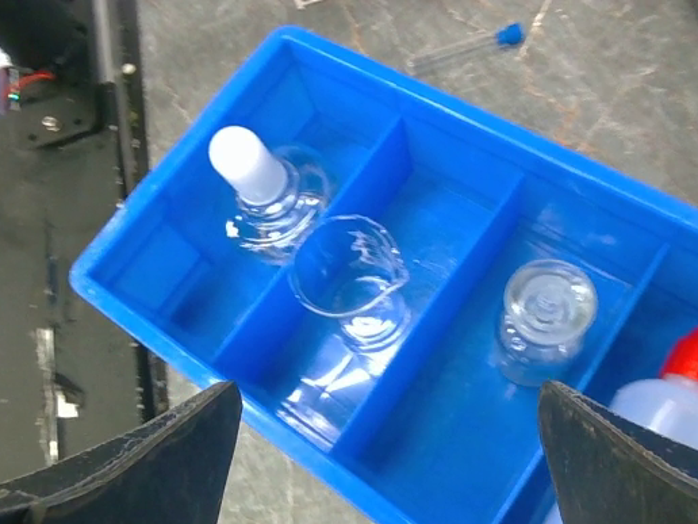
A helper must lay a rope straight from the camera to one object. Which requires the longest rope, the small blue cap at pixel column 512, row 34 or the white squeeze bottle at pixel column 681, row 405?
the small blue cap
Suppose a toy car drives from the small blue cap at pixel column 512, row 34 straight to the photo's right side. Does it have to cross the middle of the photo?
no
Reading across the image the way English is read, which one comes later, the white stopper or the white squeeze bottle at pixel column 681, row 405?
the white squeeze bottle
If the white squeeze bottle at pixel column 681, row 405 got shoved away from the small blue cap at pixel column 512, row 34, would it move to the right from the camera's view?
yes
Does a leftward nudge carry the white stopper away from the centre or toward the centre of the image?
away from the centre
